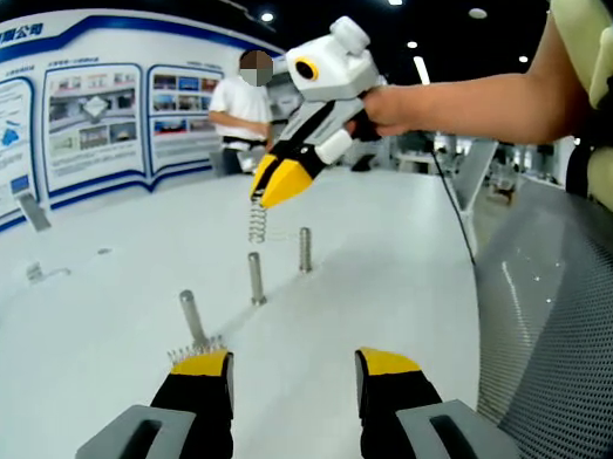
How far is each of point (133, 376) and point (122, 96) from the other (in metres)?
2.311

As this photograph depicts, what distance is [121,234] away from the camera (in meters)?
0.464

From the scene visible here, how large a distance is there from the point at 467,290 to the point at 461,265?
3.01 inches

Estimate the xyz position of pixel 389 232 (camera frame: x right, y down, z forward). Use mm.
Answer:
(161, 5, 462)

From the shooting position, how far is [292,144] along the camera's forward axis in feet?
0.773

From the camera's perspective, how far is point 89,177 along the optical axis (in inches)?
55.11

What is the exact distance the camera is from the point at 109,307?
0.728 feet

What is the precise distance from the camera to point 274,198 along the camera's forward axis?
0.213 m

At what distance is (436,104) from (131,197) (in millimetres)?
2318

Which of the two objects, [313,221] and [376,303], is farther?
[313,221]

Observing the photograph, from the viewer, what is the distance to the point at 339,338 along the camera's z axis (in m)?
0.206

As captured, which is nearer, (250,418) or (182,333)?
(250,418)

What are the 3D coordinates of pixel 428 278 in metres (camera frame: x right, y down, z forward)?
(0.164, 0.063, 0.299)

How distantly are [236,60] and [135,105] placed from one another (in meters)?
1.429

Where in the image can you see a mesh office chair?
(577, 323)

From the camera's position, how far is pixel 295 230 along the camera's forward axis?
0.476 m

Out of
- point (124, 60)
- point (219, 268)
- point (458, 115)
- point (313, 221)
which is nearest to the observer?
point (458, 115)

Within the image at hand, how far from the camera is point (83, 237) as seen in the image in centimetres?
44.8
